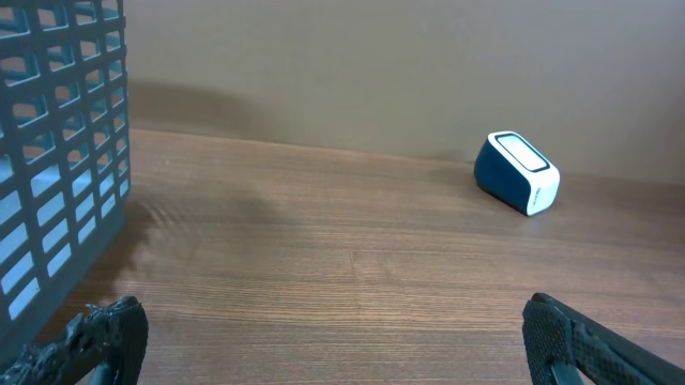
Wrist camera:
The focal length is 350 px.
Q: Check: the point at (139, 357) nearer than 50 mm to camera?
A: No.
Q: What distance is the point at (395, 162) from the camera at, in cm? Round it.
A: Approximately 62 cm.
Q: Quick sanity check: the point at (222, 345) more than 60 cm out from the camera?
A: No.
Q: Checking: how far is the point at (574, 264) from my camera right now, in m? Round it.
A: Approximately 0.43 m.
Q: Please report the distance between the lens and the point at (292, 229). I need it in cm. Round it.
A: Approximately 41 cm.
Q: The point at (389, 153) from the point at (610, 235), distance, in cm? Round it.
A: Approximately 37 cm.
